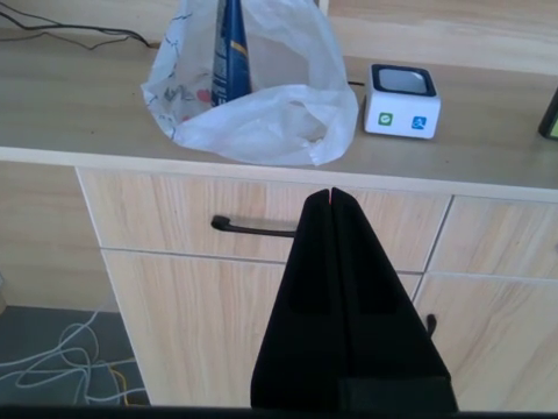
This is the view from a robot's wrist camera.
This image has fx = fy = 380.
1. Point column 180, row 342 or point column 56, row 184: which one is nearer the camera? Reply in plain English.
Looking at point column 180, row 342 and point column 56, row 184, the camera sits closer to point column 180, row 342.
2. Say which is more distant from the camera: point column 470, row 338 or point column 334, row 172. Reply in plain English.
In this photo, of point column 470, row 338 and point column 334, row 172, the more distant one is point column 470, row 338.
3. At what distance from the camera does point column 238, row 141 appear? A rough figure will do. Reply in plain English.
The range from the camera to point column 238, row 141 is 429 mm.
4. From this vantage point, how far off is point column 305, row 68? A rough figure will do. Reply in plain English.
Seen from the camera, point column 305, row 68 lies at a depth of 577 mm.
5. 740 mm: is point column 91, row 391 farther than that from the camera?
yes
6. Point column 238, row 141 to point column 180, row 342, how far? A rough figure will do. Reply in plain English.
The distance from point column 238, row 141 to point column 180, row 342 is 421 mm.
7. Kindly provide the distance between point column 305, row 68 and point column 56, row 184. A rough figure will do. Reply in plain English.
distance from point column 305, row 68 to point column 56, row 184 is roughly 891 mm
